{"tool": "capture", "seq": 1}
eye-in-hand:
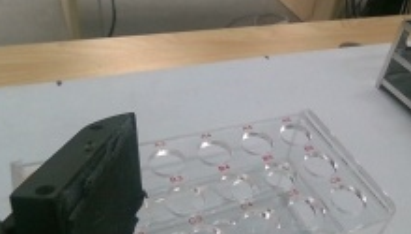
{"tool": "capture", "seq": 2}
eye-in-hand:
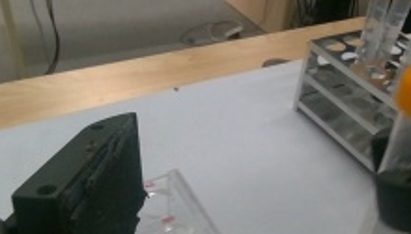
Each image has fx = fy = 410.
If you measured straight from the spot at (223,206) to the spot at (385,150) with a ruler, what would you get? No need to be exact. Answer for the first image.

Just about 20 cm.

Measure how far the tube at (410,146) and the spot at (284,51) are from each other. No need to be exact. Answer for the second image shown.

That's roughly 41 cm.

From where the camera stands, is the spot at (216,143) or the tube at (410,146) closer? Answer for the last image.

The tube at (410,146) sits closer.

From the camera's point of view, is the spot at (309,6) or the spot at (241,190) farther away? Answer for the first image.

The farther one is the spot at (309,6).

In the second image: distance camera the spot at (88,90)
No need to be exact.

The camera is 43 cm from the spot at (88,90).

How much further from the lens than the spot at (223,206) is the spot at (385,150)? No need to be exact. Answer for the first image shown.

by 15 cm

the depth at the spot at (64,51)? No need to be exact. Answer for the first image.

Somewhere near 43 cm.

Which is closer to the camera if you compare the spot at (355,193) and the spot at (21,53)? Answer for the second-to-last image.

It's the spot at (355,193).

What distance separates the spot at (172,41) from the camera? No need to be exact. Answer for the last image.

About 197 cm.

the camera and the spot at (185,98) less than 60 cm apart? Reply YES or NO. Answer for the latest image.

YES

